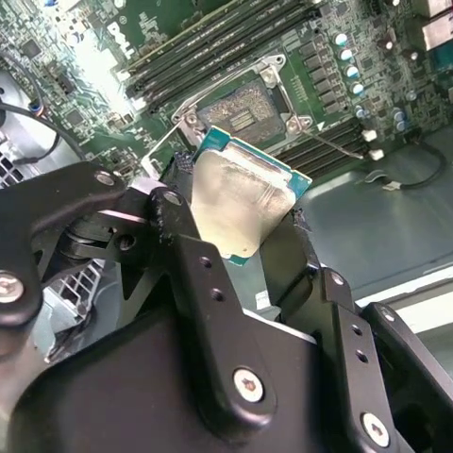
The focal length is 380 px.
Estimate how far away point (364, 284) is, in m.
0.244
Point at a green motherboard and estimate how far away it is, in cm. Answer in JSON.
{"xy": [279, 73], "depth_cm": 29.1}
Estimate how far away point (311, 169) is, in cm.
33.7
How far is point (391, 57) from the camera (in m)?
0.283
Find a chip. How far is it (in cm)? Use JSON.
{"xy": [29, 49], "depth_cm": 28.4}
